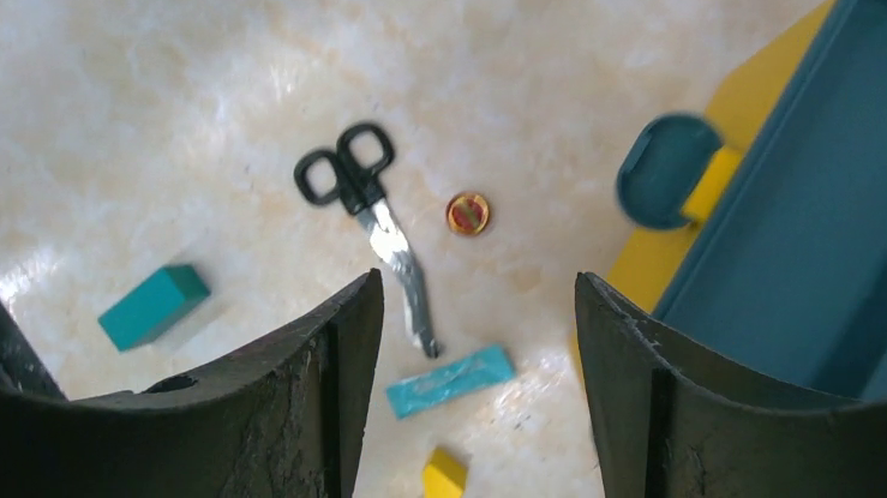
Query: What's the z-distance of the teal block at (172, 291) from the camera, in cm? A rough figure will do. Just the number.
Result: 29
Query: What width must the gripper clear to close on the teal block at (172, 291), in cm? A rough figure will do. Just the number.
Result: 3
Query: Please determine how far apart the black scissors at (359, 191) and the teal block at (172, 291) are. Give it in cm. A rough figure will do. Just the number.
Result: 12
